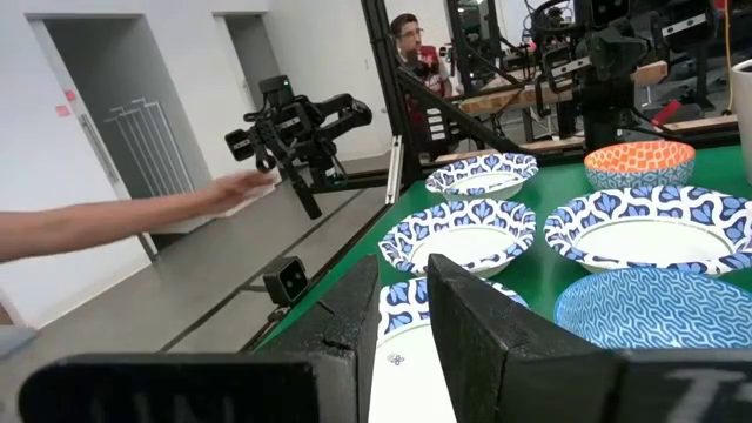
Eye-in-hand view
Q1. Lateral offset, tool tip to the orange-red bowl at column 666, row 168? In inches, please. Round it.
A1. right 12 in

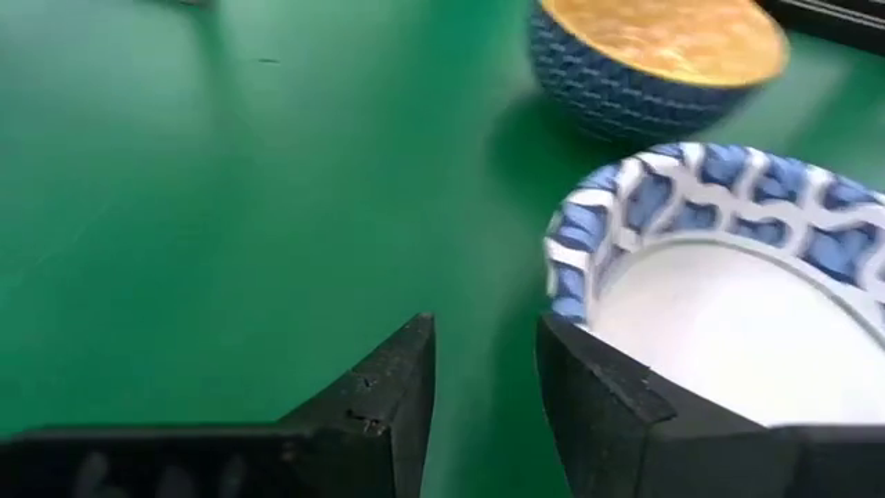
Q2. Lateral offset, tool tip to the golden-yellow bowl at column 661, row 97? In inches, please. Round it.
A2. right 3 in

